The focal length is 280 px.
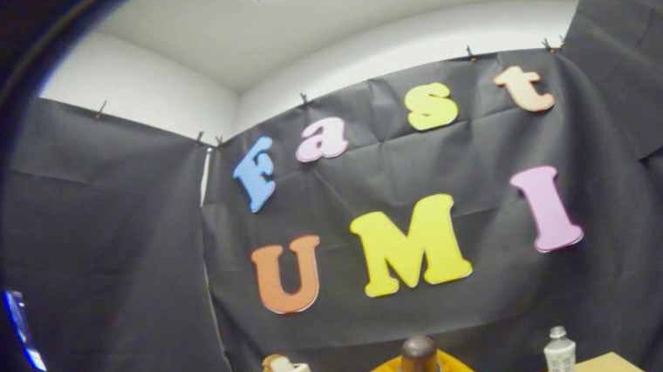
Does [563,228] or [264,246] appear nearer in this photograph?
[563,228]

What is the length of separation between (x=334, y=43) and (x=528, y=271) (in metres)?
2.14

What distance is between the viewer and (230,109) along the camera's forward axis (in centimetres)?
215.3

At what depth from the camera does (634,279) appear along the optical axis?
410mm

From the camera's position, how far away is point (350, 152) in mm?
1037

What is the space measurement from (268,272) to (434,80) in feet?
3.50

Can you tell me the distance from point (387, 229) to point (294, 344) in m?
0.58

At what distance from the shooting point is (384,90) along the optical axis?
110.6cm

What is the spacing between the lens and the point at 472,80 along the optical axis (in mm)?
960

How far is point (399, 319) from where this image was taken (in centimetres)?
72.8

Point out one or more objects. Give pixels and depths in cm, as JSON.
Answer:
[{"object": "spoon", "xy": [419, 355], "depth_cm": 8.1}, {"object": "small bottle", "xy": [561, 368], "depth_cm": 26.0}]

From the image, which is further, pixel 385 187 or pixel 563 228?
pixel 385 187

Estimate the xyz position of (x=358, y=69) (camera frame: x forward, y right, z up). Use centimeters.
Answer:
(162.6, 10.1, 84.9)

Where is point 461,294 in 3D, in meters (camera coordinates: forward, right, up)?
(0.675, 0.358, -0.351)

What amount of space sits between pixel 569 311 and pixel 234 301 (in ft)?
3.94

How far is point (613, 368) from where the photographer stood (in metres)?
0.25

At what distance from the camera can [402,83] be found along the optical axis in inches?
42.53

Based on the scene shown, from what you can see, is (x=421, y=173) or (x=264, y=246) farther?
(x=264, y=246)
